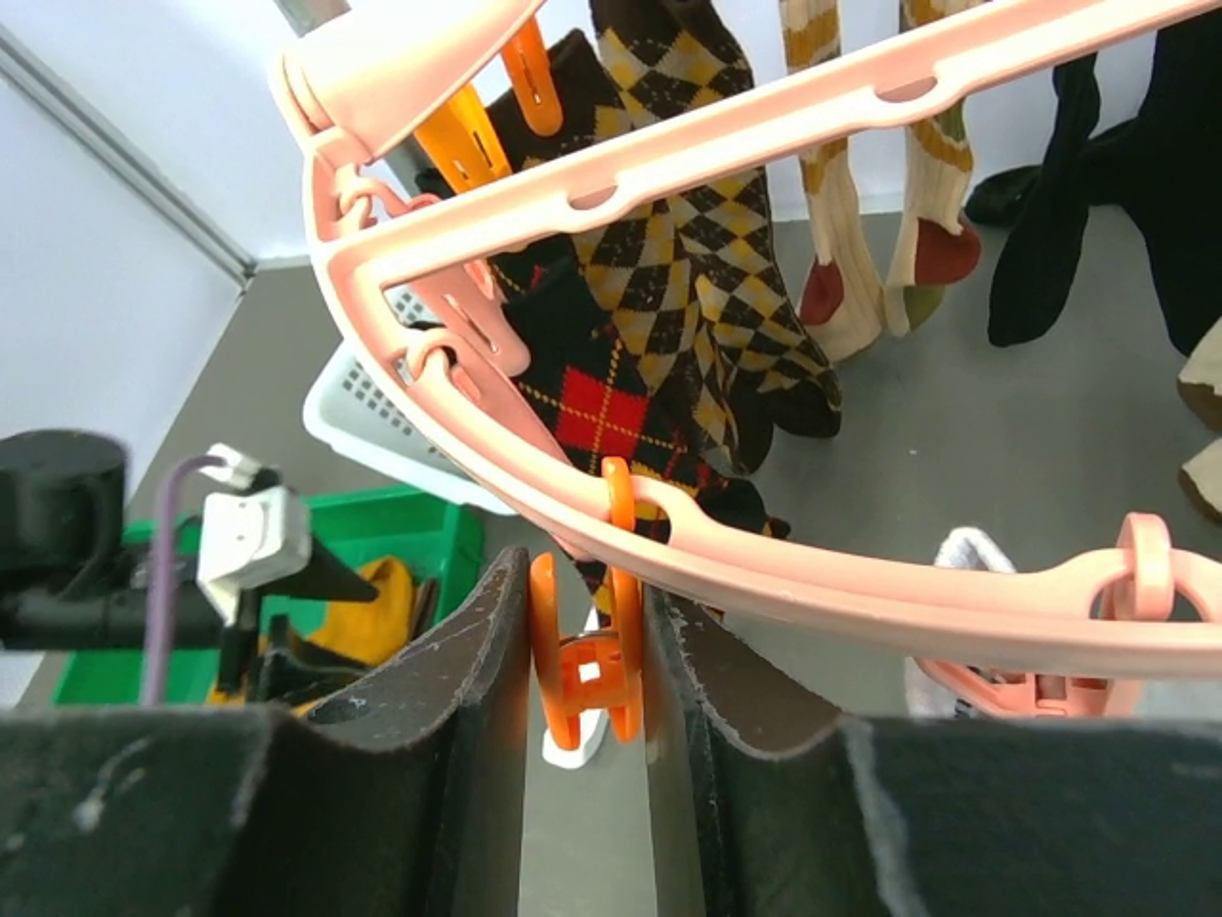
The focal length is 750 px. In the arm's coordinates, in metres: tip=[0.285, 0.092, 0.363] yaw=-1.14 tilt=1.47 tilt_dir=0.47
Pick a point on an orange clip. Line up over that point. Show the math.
Orange clip: pixel (569, 688)
Where the gripper would land: (592, 566)
Offset right in the image ≈ -0.004 m
Offset up in the image ≈ -0.023 m
Image right, in the arm's axes = (cos(yaw), sin(yaw)) = (cos(-1.14), sin(-1.14)) = (0.418, -0.909)
Image up, in the arm's axes = (-sin(yaw), cos(yaw)) = (0.909, 0.418)
Move = offset right · image right + offset up · image up = -0.004 · (0.418, -0.909) + (-0.023) · (0.909, 0.418) = (-0.023, -0.006) m
New position = tip + move = (0.285, 0.092) + (-0.023, -0.006) = (0.262, 0.086) m
Length of the move = √((-0.023)² + (-0.006)²) = 0.024 m
Lined up to begin with (within 0.02 m)? 0.024 ≥ 0.02, so no
